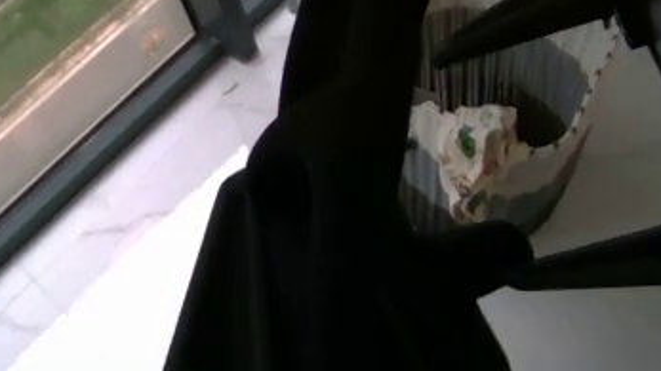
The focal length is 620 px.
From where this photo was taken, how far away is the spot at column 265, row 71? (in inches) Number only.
45.0

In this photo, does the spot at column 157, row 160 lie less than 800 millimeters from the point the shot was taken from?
No

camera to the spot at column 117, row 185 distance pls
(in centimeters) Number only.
103.8

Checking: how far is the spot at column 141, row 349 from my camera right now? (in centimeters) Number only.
90.5

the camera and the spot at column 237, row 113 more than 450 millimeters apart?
Yes

